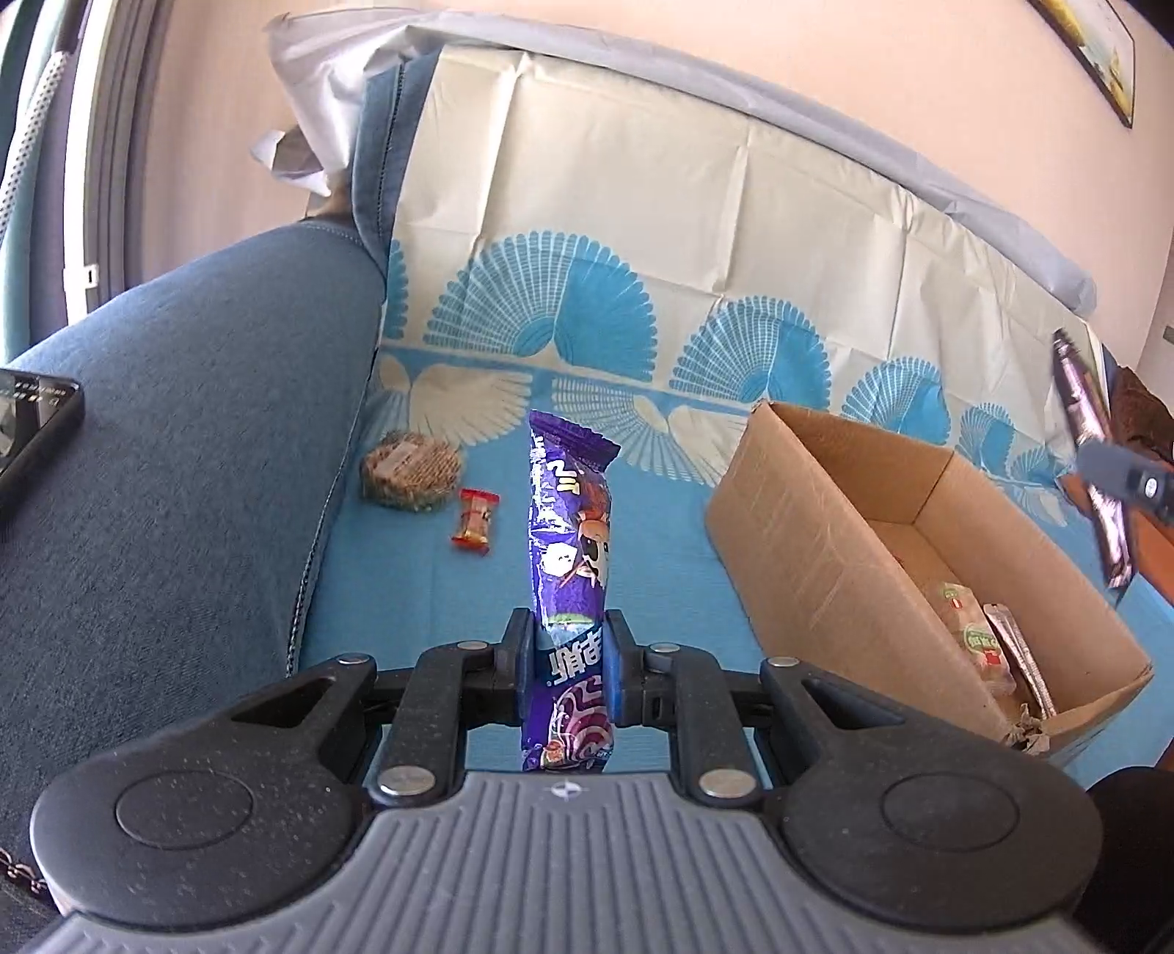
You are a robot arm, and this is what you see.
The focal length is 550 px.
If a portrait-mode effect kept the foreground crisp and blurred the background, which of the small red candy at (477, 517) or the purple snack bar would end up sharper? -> the purple snack bar
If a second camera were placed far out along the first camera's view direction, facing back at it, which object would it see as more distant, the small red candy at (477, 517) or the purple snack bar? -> the purple snack bar
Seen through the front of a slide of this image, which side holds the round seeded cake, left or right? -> left
